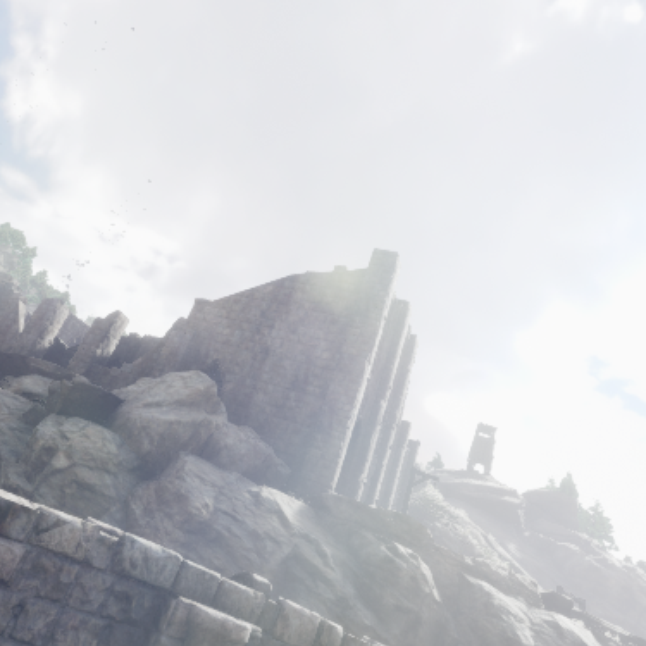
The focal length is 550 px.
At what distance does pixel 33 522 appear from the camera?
6.10m

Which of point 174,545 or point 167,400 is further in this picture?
point 167,400

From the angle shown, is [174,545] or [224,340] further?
[224,340]

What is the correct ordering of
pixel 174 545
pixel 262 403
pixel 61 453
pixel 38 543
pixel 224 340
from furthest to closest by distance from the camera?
pixel 224 340 → pixel 262 403 → pixel 61 453 → pixel 174 545 → pixel 38 543

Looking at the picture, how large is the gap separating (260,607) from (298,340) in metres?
20.9

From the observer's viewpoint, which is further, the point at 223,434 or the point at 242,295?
the point at 242,295

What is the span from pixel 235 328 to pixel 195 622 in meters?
23.2

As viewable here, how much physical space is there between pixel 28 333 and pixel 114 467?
58.7ft

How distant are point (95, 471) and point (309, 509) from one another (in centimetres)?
754

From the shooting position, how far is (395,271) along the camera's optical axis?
2888 cm

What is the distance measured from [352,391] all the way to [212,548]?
1075 centimetres

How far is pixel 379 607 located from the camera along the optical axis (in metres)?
18.4

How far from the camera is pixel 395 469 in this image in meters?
38.4

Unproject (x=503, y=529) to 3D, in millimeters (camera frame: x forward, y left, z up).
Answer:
(76119, -22290, -25559)

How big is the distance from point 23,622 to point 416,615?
1488 centimetres

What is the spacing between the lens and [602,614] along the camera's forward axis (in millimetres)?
64484

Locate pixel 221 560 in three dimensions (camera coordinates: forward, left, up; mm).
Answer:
(16719, 3021, -6749)

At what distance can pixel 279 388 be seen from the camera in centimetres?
2728

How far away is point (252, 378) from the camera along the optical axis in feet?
91.4

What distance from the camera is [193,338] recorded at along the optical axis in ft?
97.1

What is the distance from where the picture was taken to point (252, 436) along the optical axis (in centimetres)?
2288

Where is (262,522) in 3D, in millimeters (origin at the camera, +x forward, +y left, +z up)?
(18124, 1989, -6154)

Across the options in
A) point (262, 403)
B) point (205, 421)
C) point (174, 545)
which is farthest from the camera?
point (262, 403)
